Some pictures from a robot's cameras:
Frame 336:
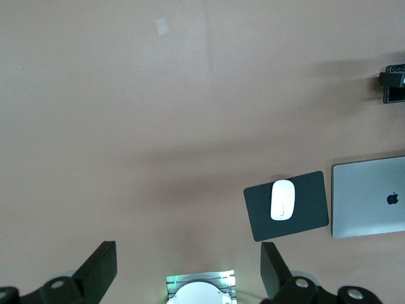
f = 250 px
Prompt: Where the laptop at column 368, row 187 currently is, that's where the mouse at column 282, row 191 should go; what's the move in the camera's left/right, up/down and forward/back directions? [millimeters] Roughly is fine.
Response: 220 to the right; 9 up; 8 forward

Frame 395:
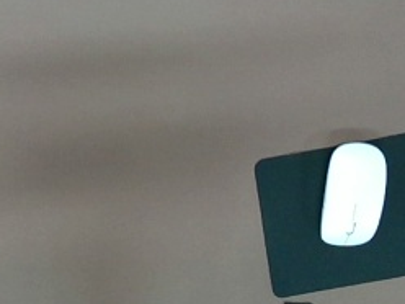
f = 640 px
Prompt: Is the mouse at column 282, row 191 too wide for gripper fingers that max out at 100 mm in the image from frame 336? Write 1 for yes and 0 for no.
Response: 0

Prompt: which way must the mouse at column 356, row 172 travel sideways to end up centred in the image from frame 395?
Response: left

